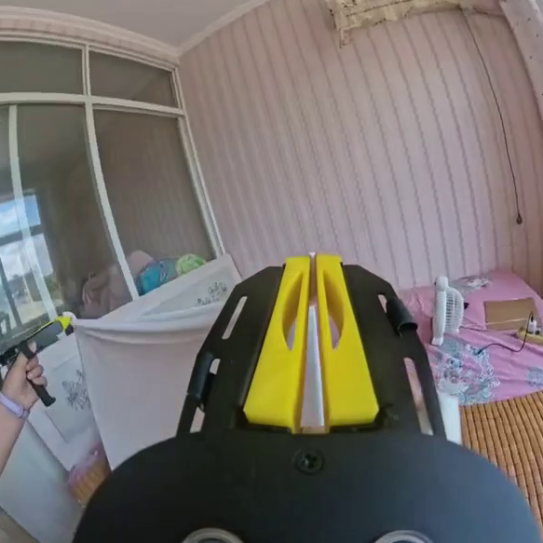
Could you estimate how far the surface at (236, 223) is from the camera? approximately 2118 millimeters
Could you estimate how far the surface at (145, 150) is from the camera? approximately 1795 millimeters
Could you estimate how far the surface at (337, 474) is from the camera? approximately 43 millimeters
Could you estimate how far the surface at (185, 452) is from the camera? approximately 50 millimeters
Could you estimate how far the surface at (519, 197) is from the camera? approximately 1117 millimeters
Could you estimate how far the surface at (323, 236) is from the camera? approximately 1811 millimeters
